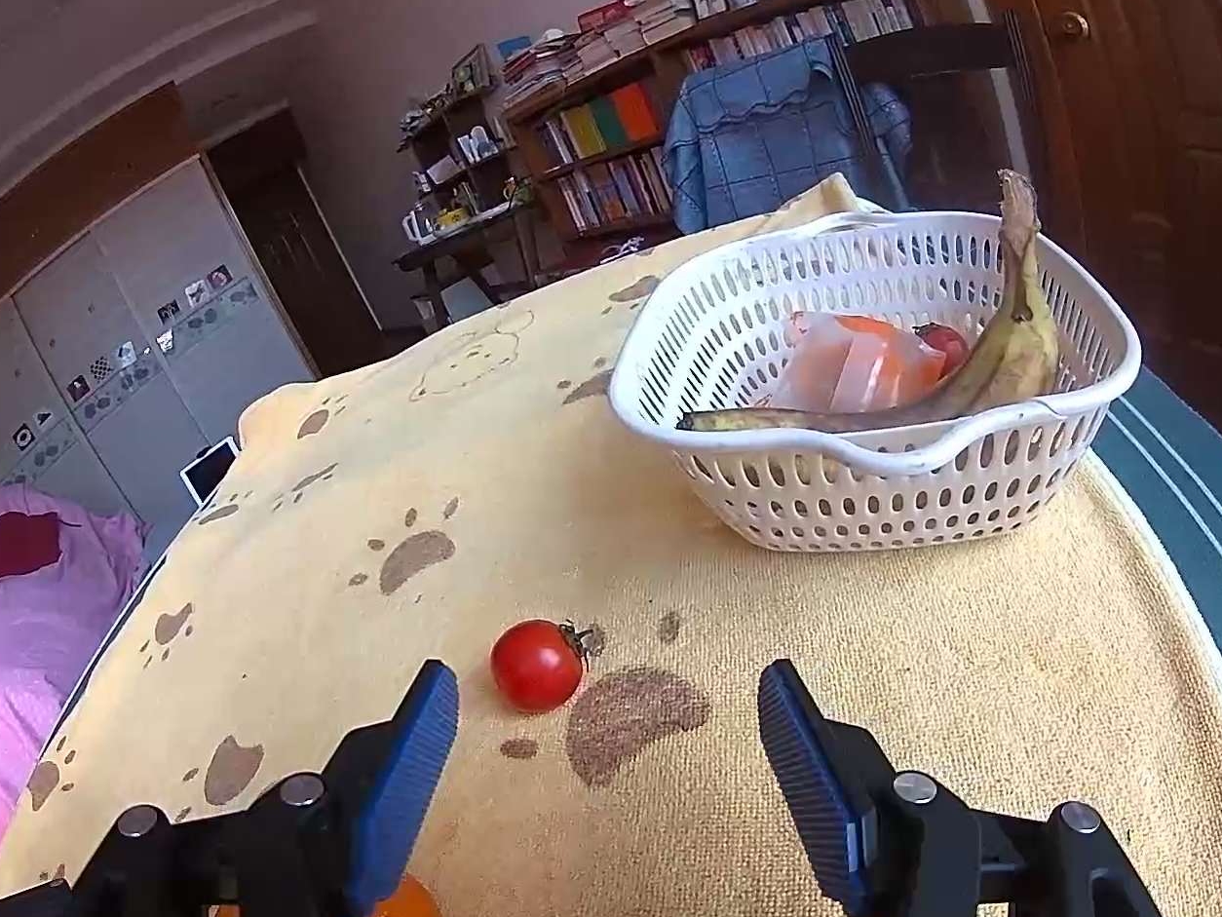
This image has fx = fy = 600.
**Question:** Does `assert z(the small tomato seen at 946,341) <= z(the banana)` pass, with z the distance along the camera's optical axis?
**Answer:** No

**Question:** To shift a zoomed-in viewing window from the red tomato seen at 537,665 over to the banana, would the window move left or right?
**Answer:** Right

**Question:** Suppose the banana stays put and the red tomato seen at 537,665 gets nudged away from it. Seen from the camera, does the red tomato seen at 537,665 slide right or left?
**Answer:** Left

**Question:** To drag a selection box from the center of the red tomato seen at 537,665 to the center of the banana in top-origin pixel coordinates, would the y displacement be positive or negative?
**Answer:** Negative

